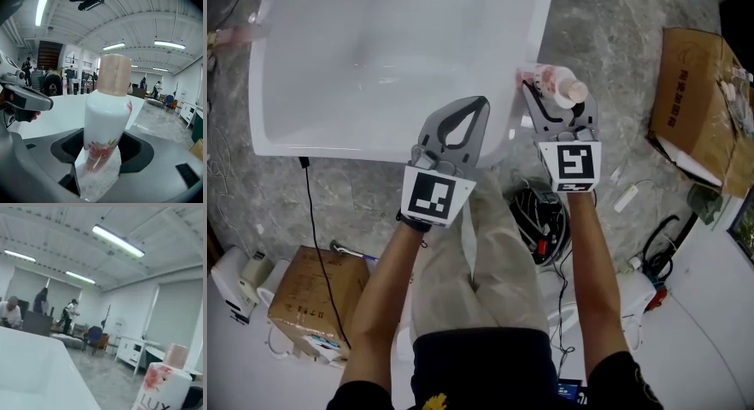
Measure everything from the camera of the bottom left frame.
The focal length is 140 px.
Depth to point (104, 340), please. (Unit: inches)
Approx. 187.8 in.
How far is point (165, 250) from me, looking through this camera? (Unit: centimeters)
Approx. 303.0 cm.
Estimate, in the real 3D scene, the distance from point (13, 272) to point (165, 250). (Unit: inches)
Approx. 212.0 in.
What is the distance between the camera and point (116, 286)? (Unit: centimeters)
Approx. 574.7 cm.
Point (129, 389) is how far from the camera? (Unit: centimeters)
Approx. 179.8 cm.
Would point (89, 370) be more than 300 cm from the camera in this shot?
No.
